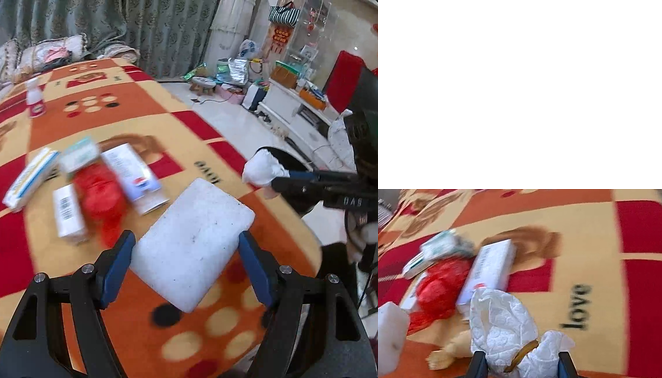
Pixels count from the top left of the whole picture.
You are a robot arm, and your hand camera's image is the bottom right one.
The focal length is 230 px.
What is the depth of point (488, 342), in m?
0.121
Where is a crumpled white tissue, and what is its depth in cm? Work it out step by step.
Position in the image: (512, 334)
Opposite edges: (492, 373), (533, 319)
Apparent size = sqrt((533 - 492)^2 + (373 - 319)^2) = 68 px
Physical size ≈ 3.7 cm
Depth = focal length * physical size / apparent size = 230 * 3.7 / 68 = 12.5 cm
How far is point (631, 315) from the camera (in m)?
0.195
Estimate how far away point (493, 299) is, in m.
0.127
